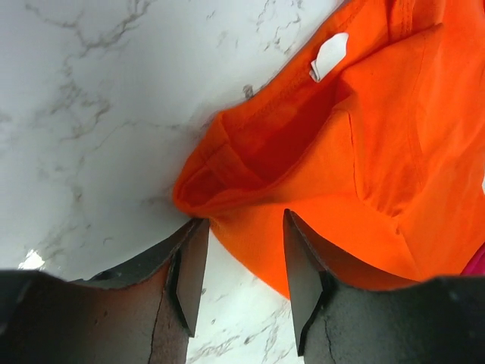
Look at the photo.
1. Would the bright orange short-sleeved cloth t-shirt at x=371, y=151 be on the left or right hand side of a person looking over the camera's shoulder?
right
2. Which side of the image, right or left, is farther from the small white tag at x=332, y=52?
left
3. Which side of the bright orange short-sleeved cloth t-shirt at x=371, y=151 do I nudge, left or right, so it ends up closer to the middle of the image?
right
